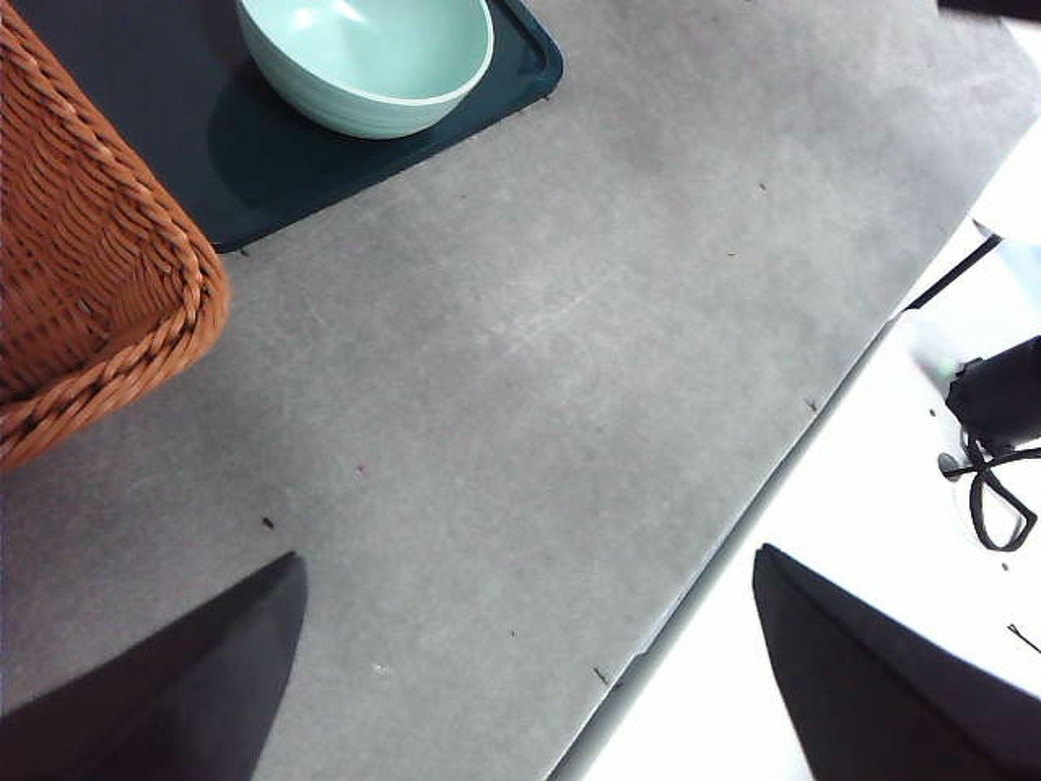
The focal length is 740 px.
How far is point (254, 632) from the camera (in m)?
0.102
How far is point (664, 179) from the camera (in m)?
0.468
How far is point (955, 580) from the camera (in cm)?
44.4
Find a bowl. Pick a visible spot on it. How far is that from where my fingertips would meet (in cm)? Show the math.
Where the fingertips would meet: pixel (538, 569), depth ≈ 12.3 cm
Bowl: pixel (378, 69), depth ≈ 39.6 cm
Ahead = object depth − fingertip depth = 39.6 − 12.3 = 27.3 cm
Right of the fingertips ≈ -8.4 cm
Down from the fingertips ≈ -20.2 cm
Total distance = √(ahead² + right² + down²) = √(27.3² + (-8.4)² + (-20.2)²) = 35.0 cm
